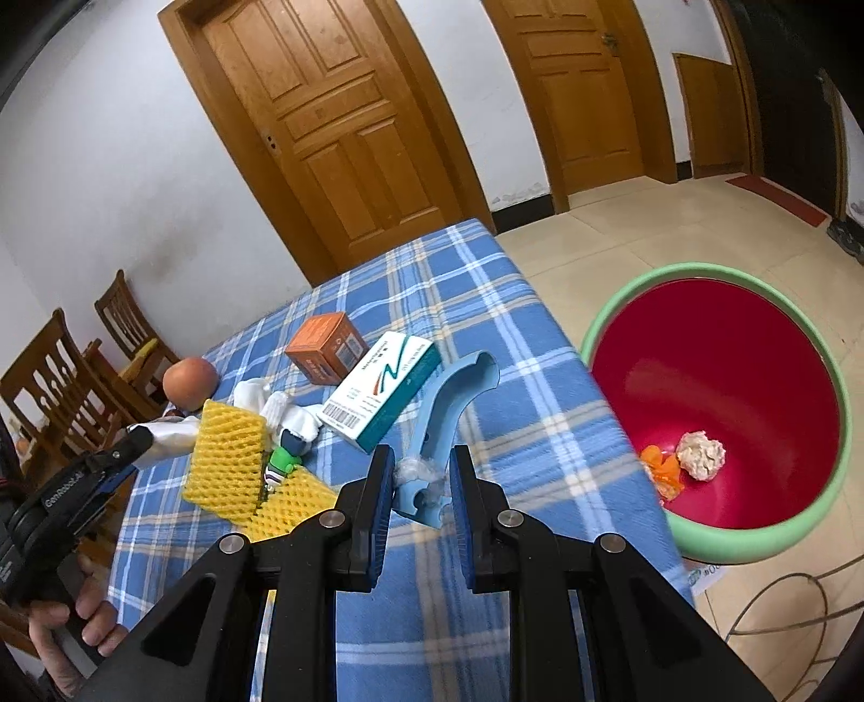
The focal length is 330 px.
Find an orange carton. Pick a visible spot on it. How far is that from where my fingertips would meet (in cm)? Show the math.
Where the fingertips would meet: at (428, 461), depth ≈ 12.9 cm
Orange carton: at (325, 347), depth ≈ 24.5 cm
Ahead = object depth - fingertip depth = 24.5 - 12.9 = 11.6 cm
Right of the fingertips ≈ -7.7 cm
Down from the fingertips ≈ -5.3 cm
Straight-line distance = √(ahead² + right² + down²) = √(11.6² + (-7.7)² + (-5.3)²) = 14.9 cm
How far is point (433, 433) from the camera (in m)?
0.13
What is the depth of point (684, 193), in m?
1.29
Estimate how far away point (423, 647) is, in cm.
11.6
